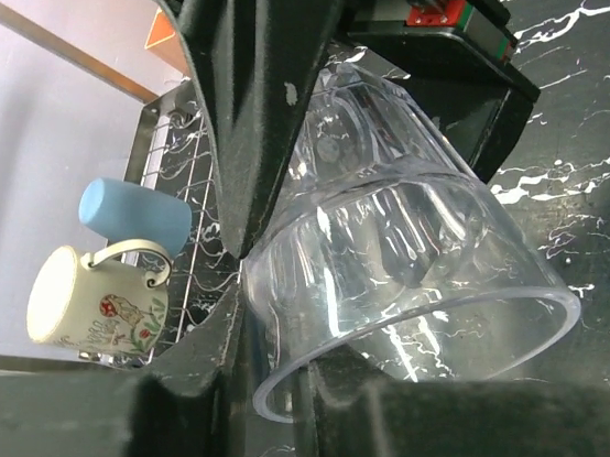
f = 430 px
distance between the blue cup at pixel [121, 210] and the cream mug at pixel [97, 304] ... 10 cm
the cream mug width estimate ... 14 cm
the blue cup z distance from camera ... 45 cm
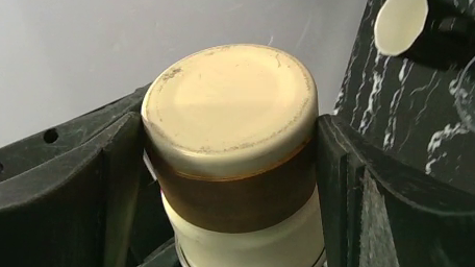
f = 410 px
the black mug width estimate ... 7 cm
the black mug z distance from camera ... 43 cm
